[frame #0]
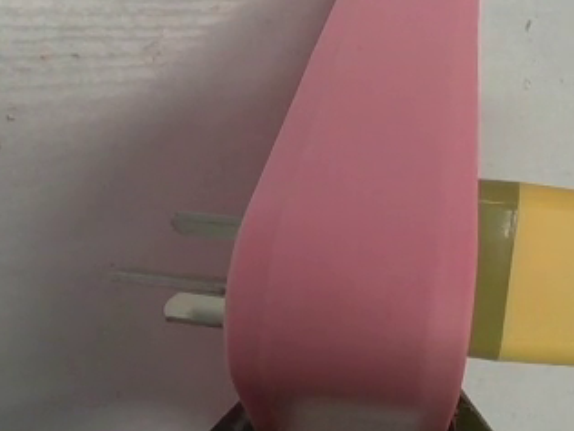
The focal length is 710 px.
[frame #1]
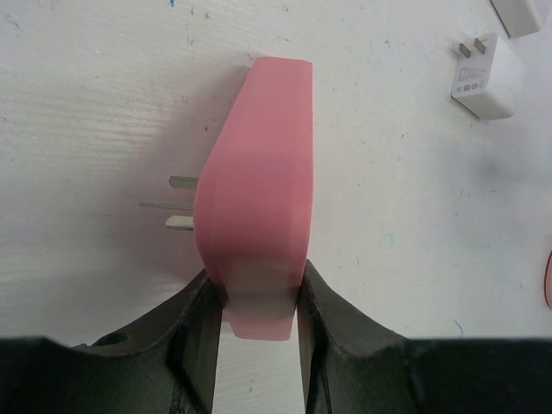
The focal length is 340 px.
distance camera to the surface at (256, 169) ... 9 centimetres.
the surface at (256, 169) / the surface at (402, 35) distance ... 23 centimetres.
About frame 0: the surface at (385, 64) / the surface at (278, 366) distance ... 6 centimetres.
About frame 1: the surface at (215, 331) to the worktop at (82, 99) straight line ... 12 centimetres.
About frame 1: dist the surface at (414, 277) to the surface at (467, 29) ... 23 centimetres.
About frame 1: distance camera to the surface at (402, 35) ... 26 centimetres.
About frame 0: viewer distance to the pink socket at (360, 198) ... 9 centimetres.
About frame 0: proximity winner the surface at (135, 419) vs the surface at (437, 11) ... The surface at (437, 11).
